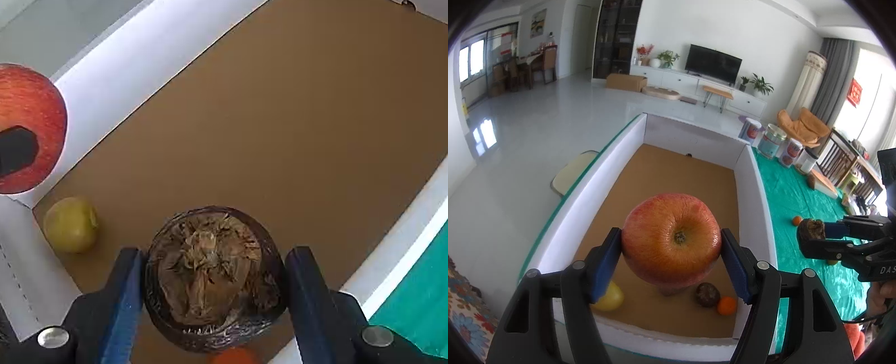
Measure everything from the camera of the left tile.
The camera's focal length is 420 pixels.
Input: Next: the white box at (438, 216) or the surface at (345, 258), which is closer to the camera?
1. the white box at (438, 216)
2. the surface at (345, 258)
Output: 1
Input: Is the distance from the camera to the yellow fruit at (70, 225) smaller than the distance from the camera to the surface at (291, 74)?
1. Yes
2. No
Output: 1
Input: Is it the dark dried-looking fruit at (215, 280) or the surface at (217, 357) that's closer to the camera?
1. the dark dried-looking fruit at (215, 280)
2. the surface at (217, 357)
Output: 1
Input: I'm trying to figure out how much farther back the surface at (54, 6) is than the surface at (393, 337). Any idea?
1. 85.1 centimetres
2. 159.5 centimetres
Output: 2
Input: From the camera, how far is the surface at (174, 302)?
1. 16.8 centimetres
2. 10.3 centimetres
Output: 2
